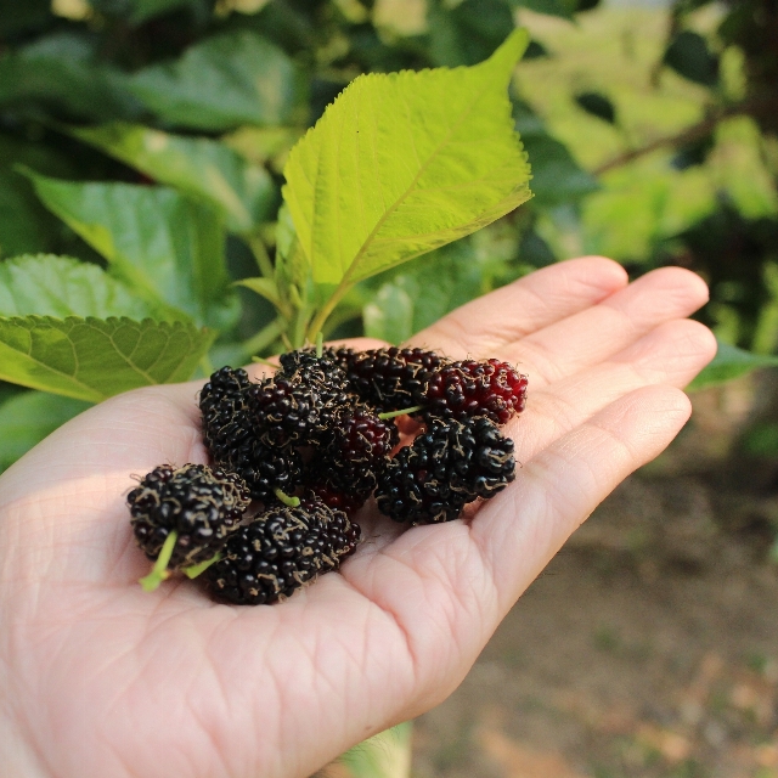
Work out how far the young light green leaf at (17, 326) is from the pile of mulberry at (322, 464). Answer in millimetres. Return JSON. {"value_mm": 72}
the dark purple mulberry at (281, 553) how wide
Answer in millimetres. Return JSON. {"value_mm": 15}
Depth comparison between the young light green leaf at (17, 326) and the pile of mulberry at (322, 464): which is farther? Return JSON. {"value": "pile of mulberry"}
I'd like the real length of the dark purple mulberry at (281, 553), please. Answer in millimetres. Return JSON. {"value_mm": 28}
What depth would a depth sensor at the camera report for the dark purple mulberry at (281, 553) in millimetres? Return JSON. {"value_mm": 205}
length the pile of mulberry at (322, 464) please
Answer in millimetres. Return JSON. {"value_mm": 82}
